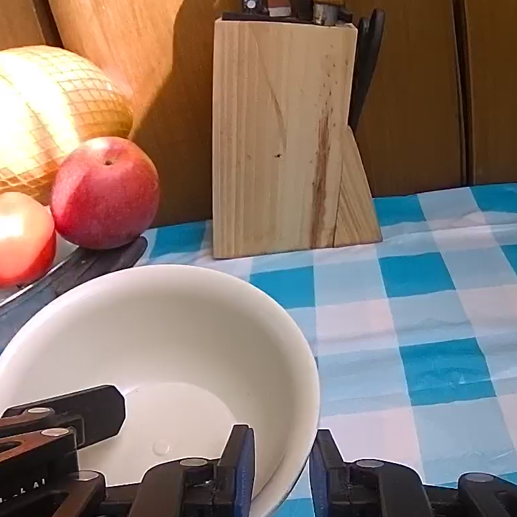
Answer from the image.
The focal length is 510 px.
Q1. Do you know how wide the wooden knife block at (x=289, y=177) is?
A1. roughly 4.5 inches

Q2. Estimate the camera's range to the wooden knife block at (x=289, y=177).
A2. The camera is 16.0 inches from the wooden knife block at (x=289, y=177).

Q3. For this image, determine the depth of the blue-and-white checked cloth at (x=491, y=338).
A3. Roughly 12.8 inches from the viewpoint.

